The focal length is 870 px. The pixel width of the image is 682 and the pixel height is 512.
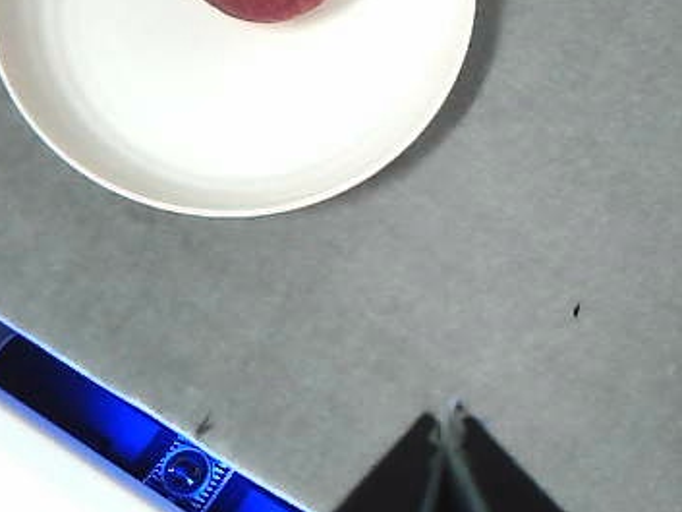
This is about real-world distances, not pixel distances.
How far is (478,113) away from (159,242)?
0.483 ft

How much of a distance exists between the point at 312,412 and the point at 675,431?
0.15m

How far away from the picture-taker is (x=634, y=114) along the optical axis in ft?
1.22

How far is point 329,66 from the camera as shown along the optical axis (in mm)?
384

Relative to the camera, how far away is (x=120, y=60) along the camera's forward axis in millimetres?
390

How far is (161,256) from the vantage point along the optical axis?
1.249 feet

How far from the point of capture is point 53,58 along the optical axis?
0.39m

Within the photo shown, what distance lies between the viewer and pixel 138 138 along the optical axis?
383 millimetres

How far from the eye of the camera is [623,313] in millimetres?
359

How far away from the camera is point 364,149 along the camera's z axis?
369 mm

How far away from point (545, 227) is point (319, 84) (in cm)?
11.6

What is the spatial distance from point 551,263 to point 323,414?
11.5cm

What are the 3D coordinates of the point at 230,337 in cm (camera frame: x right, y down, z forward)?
(-4.5, 3.4, 37.3)

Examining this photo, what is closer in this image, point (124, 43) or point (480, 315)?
point (480, 315)

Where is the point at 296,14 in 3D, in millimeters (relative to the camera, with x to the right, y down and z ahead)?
(-18, -101, 372)

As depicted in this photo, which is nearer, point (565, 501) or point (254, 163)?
point (565, 501)

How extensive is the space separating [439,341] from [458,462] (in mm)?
264

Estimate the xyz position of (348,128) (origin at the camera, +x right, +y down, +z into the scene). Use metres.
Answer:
(0.003, -0.055, 0.377)

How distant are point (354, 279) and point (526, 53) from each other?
12.6 centimetres

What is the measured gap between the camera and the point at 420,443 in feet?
0.36

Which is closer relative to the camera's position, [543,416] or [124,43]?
[543,416]
